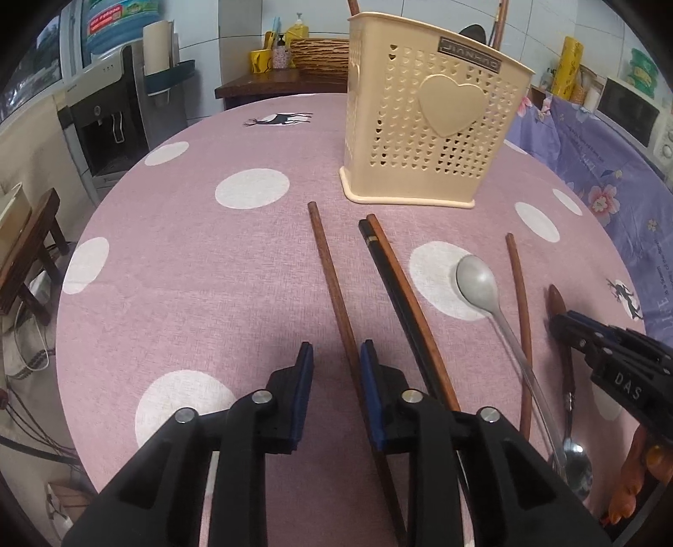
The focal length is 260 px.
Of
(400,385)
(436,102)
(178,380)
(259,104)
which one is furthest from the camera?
(259,104)

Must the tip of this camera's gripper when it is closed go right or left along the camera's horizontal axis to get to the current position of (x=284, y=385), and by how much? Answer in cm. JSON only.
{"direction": "left", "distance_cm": 1.8}

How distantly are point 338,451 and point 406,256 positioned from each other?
0.443 ft

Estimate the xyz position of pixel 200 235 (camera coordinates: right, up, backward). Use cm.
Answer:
(-10.8, 3.7, -18.0)

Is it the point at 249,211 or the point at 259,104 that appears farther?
the point at 259,104

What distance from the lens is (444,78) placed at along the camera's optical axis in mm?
122

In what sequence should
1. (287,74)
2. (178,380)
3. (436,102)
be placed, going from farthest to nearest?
(287,74) > (436,102) > (178,380)

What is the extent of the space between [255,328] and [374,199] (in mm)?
144

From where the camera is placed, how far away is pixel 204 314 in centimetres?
14.2

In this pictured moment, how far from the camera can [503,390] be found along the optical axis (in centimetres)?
12.3

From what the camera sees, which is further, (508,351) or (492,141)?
(492,141)

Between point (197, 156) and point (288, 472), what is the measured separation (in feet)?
1.107

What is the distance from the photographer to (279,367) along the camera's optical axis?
0.128 metres

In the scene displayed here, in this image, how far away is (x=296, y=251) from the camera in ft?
0.578

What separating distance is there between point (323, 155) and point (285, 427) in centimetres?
27.1

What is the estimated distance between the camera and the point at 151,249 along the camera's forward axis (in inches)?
6.66

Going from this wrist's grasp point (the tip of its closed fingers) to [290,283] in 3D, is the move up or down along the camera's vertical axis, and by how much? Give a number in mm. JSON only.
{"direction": "up", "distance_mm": 34}

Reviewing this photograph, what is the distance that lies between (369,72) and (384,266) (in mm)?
131

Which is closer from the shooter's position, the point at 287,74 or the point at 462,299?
the point at 462,299

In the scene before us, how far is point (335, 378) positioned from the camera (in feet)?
0.415

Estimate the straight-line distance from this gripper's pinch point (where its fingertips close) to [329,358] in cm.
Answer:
0.7

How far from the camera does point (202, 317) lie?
5.53 inches

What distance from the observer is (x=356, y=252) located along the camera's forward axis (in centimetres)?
17.9

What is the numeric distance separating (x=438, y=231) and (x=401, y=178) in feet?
0.176

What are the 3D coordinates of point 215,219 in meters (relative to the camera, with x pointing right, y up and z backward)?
(-0.100, 0.052, -0.192)

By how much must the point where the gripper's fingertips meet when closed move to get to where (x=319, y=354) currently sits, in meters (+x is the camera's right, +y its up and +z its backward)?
(-0.009, -0.004, -0.003)

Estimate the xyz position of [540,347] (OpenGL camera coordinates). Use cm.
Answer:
(14.9, -4.8, -14.0)
